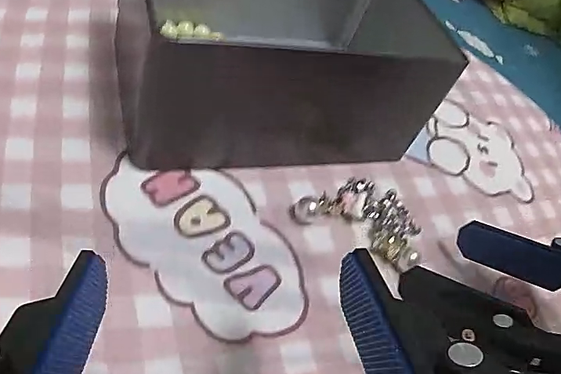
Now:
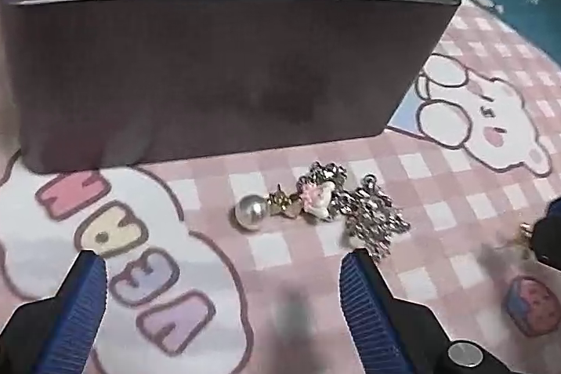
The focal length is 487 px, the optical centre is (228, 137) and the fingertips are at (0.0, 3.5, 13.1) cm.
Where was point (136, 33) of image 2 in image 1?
[222, 71]
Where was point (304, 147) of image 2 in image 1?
[343, 166]
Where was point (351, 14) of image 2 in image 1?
[380, 70]
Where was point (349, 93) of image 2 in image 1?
[376, 129]
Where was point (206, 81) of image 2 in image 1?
[270, 111]
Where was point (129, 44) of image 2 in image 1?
[216, 79]
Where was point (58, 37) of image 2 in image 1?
[168, 68]
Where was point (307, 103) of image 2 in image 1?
[344, 134]
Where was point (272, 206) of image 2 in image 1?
[321, 206]
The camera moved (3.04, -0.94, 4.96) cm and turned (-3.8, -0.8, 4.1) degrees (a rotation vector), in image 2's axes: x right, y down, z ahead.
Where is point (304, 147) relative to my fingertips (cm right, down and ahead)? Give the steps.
Match in image 1: (343, 166)
Lens distortion: small
Corrected for the turn = (343, 166) rotated by (3.8, 0.8, -4.1) degrees = (351, 125)
Parallax in x = 351 - 304 = 47 px
Pixels from centre = 351 - 228 = 123 px
Depth = (focal length * move right - pixels from centre * move ahead) / parallax = (487 * 3.04 - 123 * 4.96) / 47 = (1480.48 - 610.08) / 47 = 870.4 / 47 = 18.5 cm
Right of the camera = (x - centre x) * depth / focal length = (304 - 228) * 18.5 / 487 = 2.9 cm
Down from the camera = (y - centre y) * depth / focal length = (147 - 137) * 18.5 / 487 = 0.4 cm
From the fingertips = (right, down, depth) - fingertips = (2.9, 0.4, 18.5) - (0.0, 3.5, 13.1) = (2.9, -3.1, 5.4) cm
Between the fingers? no
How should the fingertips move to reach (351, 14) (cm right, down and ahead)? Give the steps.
Match in image 1: (380, 70)
Lens distortion: too large to triangulate
Depth by eye ~ 13.6 cm
Right of the camera ~ 3.6 cm
Down from the camera ~ -3.6 cm
From the fingertips = (right, down, depth) - fingertips = (3.6, -3.6, 13.6) - (0.0, 3.5, 13.1) = (3.6, -7.1, 0.5) cm
Between the fingers? no
